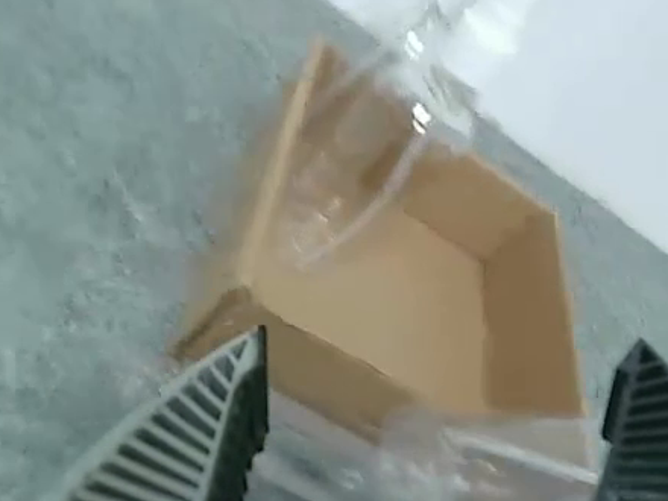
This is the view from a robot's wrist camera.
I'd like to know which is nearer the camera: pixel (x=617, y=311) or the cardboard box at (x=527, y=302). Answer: The cardboard box at (x=527, y=302).
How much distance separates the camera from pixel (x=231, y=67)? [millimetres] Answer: Somewhere near 399 millimetres.
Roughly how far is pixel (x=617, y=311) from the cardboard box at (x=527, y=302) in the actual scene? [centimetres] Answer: Approximately 16.2 centimetres.
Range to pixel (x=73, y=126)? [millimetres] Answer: 316 millimetres, roughly.
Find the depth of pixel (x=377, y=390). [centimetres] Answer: Approximately 25.9 centimetres.
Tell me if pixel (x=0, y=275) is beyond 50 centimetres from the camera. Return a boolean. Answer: False
